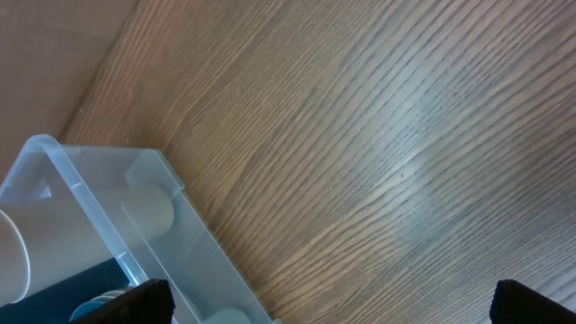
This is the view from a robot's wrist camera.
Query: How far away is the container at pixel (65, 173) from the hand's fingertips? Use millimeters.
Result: 329 millimetres
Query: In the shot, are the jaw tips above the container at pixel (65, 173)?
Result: no
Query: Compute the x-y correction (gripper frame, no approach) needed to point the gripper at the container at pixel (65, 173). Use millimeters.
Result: 246 millimetres left, 56 millimetres down
